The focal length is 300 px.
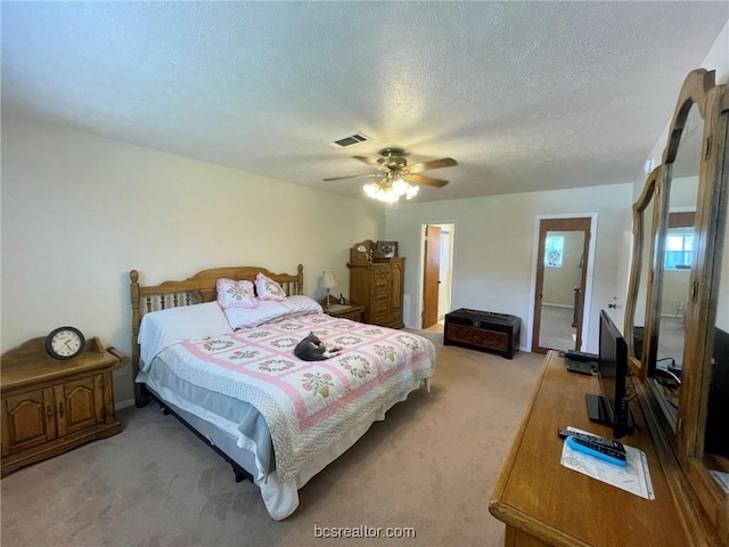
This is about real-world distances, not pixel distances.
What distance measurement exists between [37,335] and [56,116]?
1698 millimetres

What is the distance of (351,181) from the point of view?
407cm

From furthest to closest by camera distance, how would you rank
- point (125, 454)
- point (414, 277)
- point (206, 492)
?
point (414, 277), point (125, 454), point (206, 492)

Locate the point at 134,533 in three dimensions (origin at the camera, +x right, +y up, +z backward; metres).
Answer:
(-1.24, -1.40, -1.63)

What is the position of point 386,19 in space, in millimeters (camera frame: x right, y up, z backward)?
(88, 1003, -1199)

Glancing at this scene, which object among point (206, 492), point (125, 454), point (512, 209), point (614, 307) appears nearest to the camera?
point (206, 492)

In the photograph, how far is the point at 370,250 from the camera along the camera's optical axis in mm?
5664

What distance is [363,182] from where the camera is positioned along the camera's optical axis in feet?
13.4

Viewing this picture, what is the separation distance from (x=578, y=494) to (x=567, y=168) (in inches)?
129

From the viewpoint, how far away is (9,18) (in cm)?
127

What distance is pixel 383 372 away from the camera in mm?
2525

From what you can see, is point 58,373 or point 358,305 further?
point 358,305

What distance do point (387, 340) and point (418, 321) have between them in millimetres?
3106

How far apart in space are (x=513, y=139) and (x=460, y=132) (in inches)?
19.0

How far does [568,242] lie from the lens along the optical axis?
434cm

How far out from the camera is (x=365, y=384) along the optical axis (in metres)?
2.31

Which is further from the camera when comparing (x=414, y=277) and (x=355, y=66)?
(x=414, y=277)

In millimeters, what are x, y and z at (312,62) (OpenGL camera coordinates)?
(-253, 1033, -1481)

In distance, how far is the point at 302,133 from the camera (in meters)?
2.41

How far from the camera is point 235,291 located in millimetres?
3383

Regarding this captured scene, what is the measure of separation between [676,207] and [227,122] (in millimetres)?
2744

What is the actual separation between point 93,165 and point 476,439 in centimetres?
402

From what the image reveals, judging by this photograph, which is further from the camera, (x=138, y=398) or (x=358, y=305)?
(x=358, y=305)
